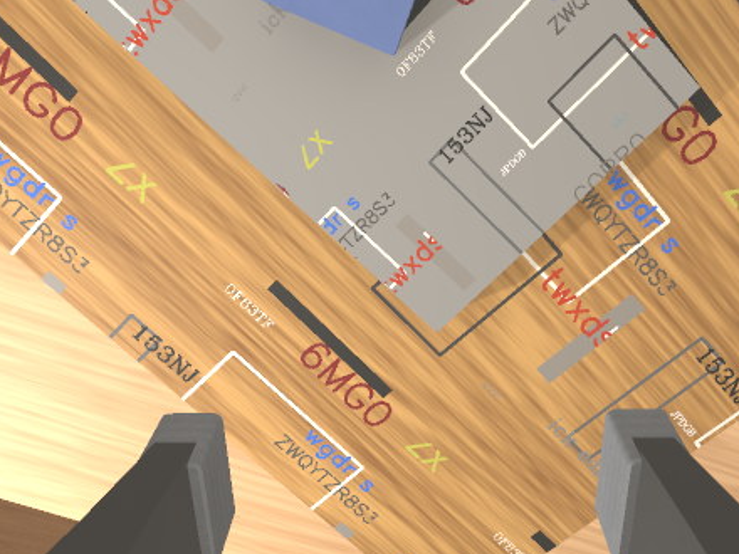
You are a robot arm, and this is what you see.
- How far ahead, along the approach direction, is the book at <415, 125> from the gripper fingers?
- 23.8 cm
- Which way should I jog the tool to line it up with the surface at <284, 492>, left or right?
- left
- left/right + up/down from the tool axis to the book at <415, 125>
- right: 0.2 cm, then up: 1.2 cm
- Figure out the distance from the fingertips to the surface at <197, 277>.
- 28.9 cm
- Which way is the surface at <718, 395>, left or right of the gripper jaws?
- right
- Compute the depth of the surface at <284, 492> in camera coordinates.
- 44.3 cm
